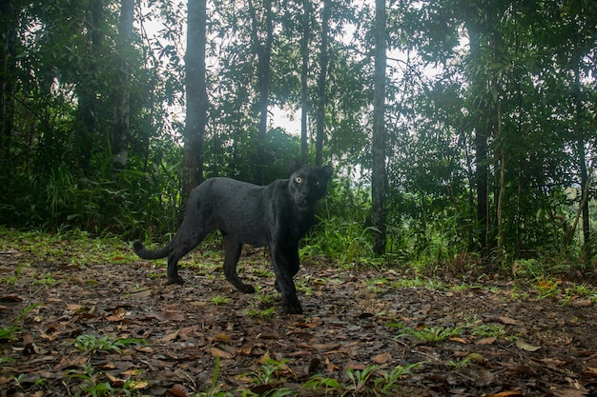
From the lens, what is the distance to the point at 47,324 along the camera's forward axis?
328 centimetres

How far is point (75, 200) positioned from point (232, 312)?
207 inches

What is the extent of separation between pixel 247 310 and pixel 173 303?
2.20 feet

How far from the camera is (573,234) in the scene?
5.98m

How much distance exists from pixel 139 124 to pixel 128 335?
771 centimetres

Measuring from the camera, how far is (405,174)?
28.4 feet

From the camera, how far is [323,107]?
9688 mm

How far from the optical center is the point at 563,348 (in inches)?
128

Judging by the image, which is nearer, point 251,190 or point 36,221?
point 251,190

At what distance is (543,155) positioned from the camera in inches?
244

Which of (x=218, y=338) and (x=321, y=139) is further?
(x=321, y=139)

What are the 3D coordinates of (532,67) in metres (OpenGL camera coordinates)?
(2.78, 1.57, -5.82)

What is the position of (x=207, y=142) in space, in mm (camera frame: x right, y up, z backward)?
(-1919, 1186, -10305)

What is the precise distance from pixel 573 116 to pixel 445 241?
230 cm

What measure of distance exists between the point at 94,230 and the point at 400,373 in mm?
6704

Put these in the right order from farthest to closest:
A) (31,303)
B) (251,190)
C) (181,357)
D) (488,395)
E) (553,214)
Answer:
(553,214), (251,190), (31,303), (181,357), (488,395)

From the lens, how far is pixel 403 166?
8625 millimetres

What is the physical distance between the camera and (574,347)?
331 cm

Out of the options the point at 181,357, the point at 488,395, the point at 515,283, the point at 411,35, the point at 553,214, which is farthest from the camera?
the point at 411,35

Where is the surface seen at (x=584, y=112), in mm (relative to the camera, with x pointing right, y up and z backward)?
(3589, 1078, -6145)

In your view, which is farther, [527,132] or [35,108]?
[35,108]

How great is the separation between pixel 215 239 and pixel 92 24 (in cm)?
464

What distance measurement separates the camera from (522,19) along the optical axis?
19.9ft
